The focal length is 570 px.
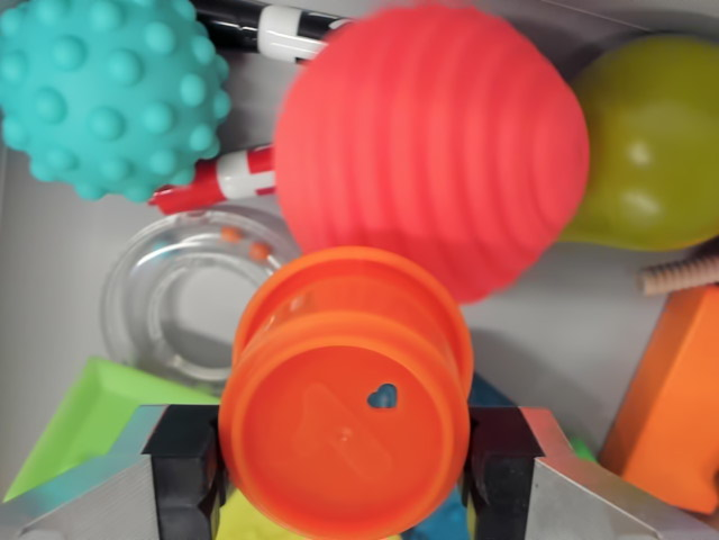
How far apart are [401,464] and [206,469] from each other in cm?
3.3

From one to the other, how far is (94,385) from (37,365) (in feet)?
0.166

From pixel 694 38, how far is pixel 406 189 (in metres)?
0.095

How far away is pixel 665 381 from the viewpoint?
218 millimetres

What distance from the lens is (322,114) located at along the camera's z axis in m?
0.140

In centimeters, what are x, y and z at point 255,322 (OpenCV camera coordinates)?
(-2.3, 1.0, 11.4)

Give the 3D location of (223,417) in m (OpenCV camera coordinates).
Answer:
(-0.025, 0.025, 0.097)

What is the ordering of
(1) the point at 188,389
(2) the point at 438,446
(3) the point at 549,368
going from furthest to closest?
1. (3) the point at 549,368
2. (1) the point at 188,389
3. (2) the point at 438,446

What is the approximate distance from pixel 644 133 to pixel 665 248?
0.128ft

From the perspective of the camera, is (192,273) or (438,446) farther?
(192,273)

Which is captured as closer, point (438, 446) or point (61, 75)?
point (438, 446)

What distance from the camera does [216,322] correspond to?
229 millimetres

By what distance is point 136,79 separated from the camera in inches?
5.93

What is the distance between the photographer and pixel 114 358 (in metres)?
0.229

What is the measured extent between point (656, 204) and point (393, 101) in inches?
3.17

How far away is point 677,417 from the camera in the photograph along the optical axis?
22.1 centimetres

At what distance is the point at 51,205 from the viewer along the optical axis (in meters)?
0.211

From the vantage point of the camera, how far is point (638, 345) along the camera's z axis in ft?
0.767

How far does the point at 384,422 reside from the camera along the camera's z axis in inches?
3.91

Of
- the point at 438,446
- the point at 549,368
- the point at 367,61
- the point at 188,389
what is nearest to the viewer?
the point at 438,446

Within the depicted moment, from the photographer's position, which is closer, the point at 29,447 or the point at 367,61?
the point at 367,61

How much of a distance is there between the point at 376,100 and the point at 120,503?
10.0cm

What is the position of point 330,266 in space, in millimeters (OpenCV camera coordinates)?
(-7, -1, 110)
